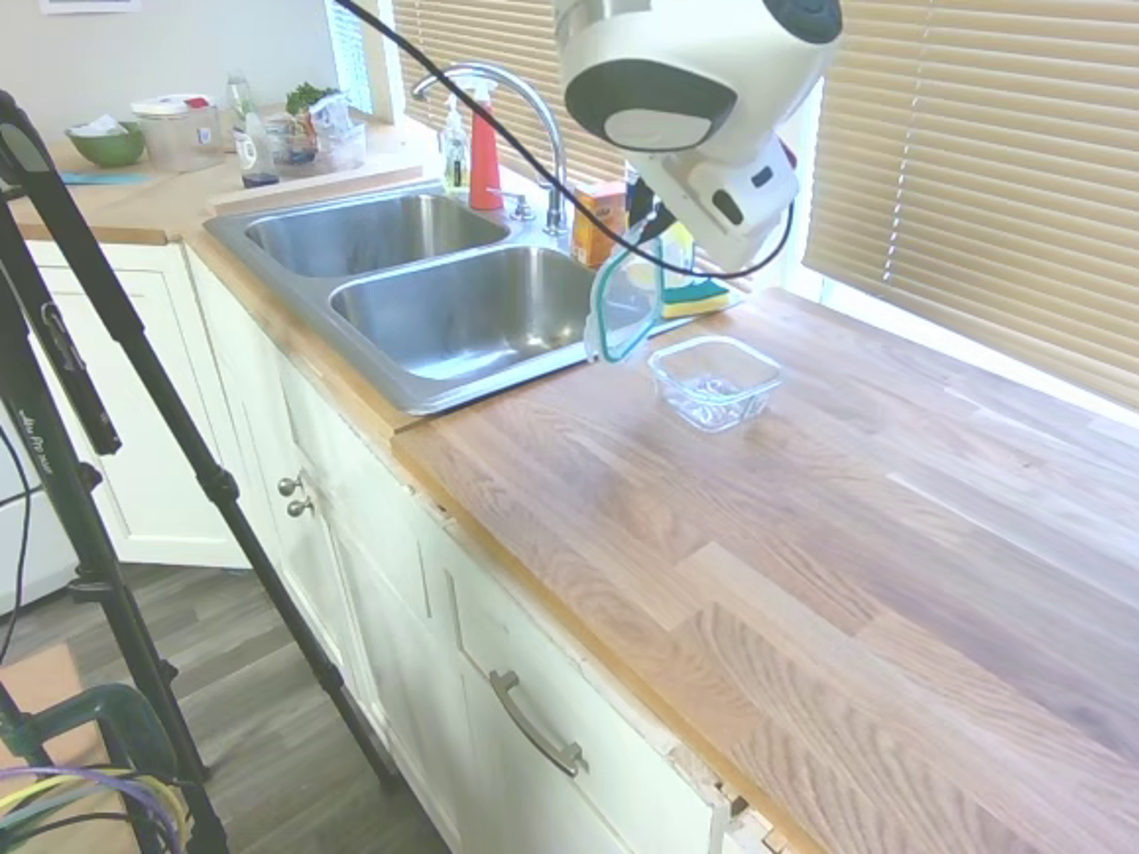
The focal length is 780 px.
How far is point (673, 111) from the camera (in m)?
0.48
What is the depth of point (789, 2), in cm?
45.4
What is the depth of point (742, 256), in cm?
63.9
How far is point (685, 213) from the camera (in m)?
0.67
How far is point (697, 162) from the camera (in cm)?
57.9
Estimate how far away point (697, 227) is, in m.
0.67
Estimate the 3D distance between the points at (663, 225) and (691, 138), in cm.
20.9
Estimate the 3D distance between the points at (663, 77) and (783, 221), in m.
0.21
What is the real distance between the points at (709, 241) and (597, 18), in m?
0.24
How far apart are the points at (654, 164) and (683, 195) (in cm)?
3.7
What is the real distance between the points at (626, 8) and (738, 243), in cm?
21.7
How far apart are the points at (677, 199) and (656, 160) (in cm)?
3.8
